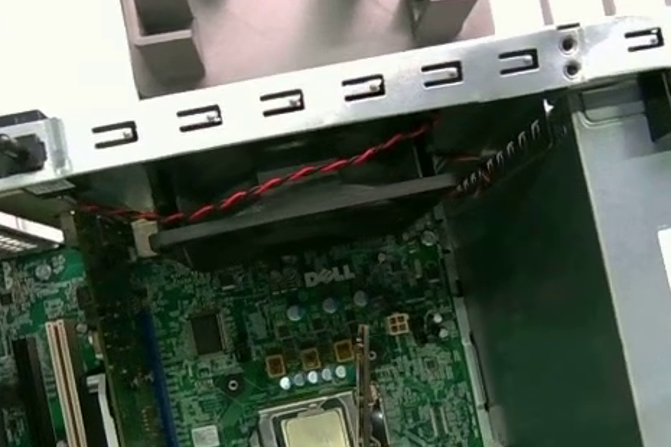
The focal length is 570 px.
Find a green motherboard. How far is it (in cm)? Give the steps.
Location: (209, 382)
Endpoints: (9, 437), (464, 351)
Span in the image = √((464 - 9)² + (437 - 351)²) = 463 px
Real span ≈ 24.4 cm
Distance from the camera = focal length · real span / span in the image = 570 · 24.4 / 463 = 30.0 cm
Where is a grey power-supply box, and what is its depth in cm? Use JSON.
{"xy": [626, 264], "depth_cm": 17.1}
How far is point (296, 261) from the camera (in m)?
0.307
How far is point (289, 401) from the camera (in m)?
0.299
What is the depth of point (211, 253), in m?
0.207
